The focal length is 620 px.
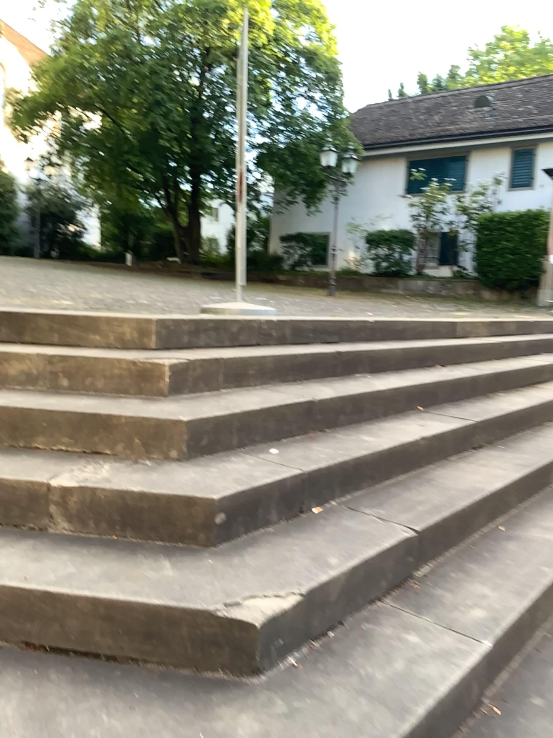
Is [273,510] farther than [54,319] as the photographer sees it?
No

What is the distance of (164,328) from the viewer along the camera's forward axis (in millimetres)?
2857

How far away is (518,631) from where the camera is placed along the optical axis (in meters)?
1.88

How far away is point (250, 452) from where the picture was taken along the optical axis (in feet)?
7.11

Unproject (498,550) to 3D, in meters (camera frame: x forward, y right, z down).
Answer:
(2.22, 0.80, 0.68)

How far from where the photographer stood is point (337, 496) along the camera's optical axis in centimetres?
220

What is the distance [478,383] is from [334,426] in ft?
5.28

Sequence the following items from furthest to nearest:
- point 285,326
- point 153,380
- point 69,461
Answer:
point 285,326
point 153,380
point 69,461

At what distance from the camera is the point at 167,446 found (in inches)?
81.3

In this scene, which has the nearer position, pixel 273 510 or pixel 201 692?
pixel 201 692

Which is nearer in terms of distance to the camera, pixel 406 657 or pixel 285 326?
pixel 406 657

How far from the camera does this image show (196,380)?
2.61 meters

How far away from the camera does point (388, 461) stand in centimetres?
253

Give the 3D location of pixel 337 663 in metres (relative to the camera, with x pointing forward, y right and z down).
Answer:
(1.48, 0.15, 0.72)

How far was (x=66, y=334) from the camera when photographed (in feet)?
9.16

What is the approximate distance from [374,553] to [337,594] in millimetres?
184

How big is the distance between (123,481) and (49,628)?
0.45 m

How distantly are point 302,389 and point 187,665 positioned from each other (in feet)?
5.24

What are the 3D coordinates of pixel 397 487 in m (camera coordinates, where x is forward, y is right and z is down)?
(2.41, 0.48, 0.49)

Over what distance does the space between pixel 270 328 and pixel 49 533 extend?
1804 mm

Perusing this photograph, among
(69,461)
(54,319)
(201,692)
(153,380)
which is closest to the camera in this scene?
(201,692)

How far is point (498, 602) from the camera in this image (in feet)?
6.06

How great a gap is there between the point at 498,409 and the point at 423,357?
0.63 m
